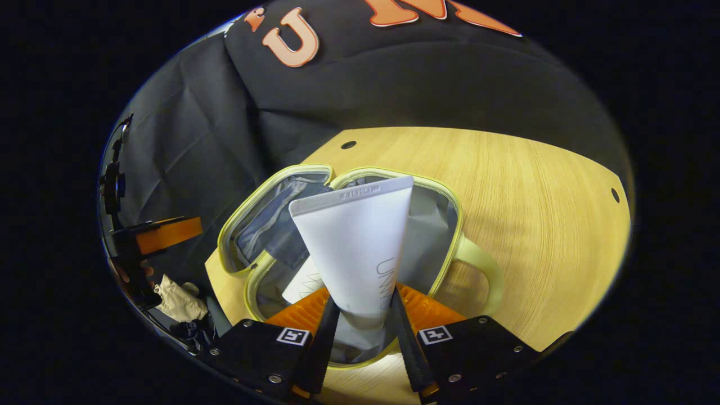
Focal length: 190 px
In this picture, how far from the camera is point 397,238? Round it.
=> 9 cm
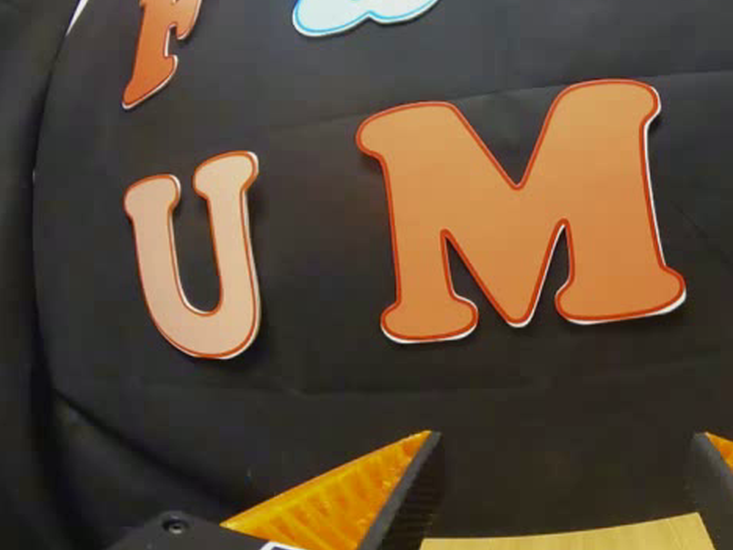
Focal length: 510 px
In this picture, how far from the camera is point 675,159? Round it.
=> 47 cm
